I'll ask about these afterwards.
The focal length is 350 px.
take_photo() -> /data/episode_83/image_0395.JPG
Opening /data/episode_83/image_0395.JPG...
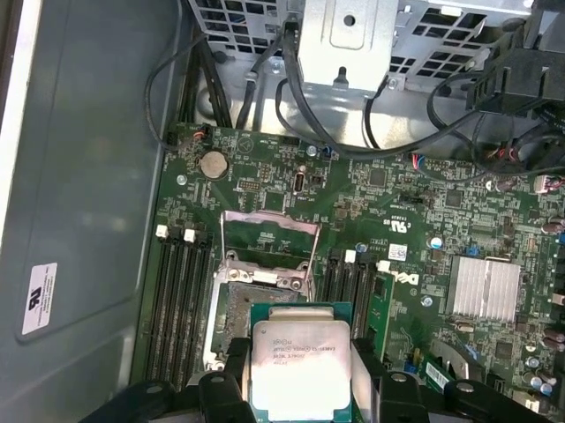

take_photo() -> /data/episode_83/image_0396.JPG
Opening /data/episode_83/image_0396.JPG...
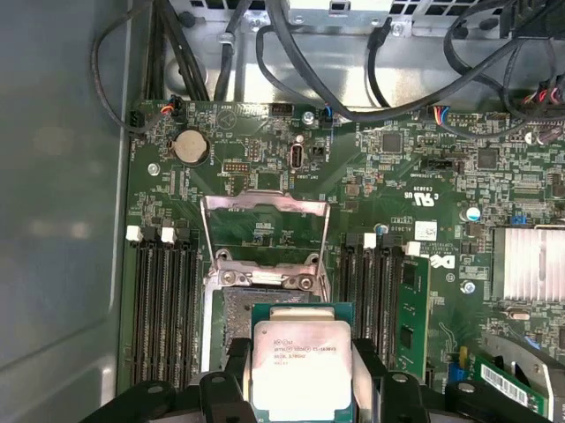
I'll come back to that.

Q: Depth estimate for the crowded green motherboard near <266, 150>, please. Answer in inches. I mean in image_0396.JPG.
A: The crowded green motherboard near <266, 150> sits about 8.5 inches away.
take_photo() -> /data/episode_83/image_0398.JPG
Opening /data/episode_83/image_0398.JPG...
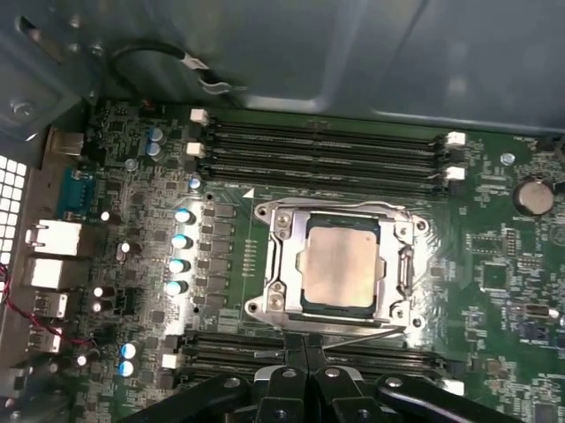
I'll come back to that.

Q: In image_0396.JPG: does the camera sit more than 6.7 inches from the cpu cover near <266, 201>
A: yes
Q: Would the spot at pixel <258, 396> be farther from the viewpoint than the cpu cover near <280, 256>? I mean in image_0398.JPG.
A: no
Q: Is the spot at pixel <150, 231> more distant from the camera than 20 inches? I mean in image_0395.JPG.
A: no
